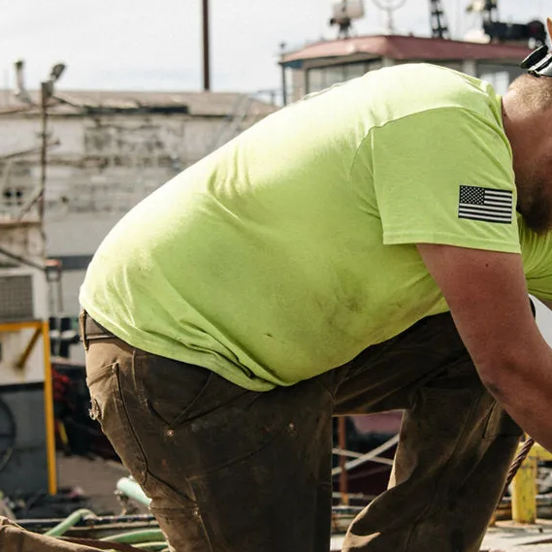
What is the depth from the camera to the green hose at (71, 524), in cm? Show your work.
Edge pixels: (46, 534), (92, 511)
True size across the view: about 16.5 cm
Size in pixels = sqrt((92 - 46)^2 + (534 - 511)^2) = 51 px
Focal length: about 1460 px
Depth = focal length * true size / size in pixels = 1460 * 16.5 / 51 = 472.4 cm
